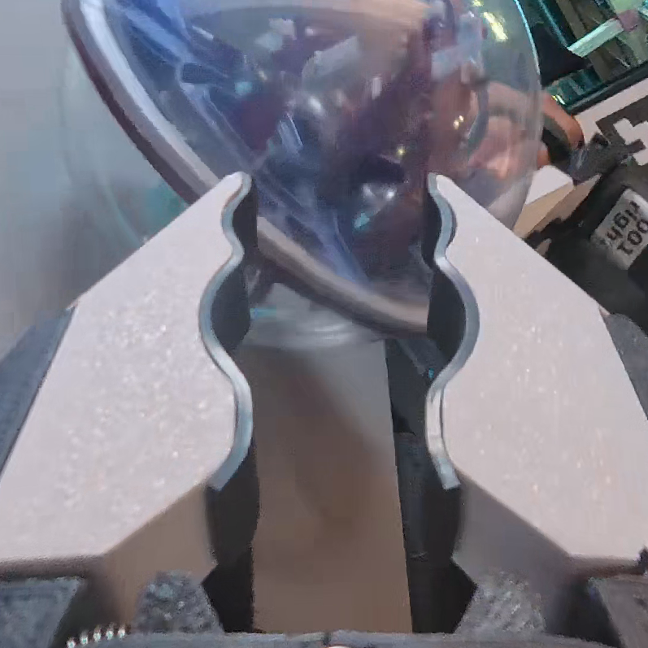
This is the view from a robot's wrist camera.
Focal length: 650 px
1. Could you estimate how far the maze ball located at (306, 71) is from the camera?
5.9 inches
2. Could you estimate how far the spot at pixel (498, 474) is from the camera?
2.9 inches
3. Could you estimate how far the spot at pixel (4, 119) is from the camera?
8.6 inches
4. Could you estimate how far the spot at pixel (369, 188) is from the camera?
6.1 inches
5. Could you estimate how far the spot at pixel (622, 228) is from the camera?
14.4 inches
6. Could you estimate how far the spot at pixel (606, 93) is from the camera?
34.7 inches
